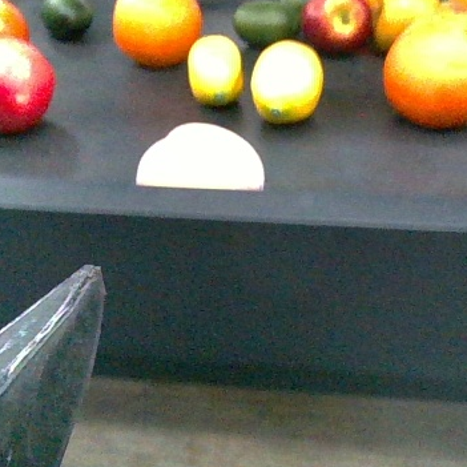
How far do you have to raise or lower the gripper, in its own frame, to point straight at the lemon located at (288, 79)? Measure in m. 0.093 m down
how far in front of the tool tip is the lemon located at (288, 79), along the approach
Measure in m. About 0.361 m
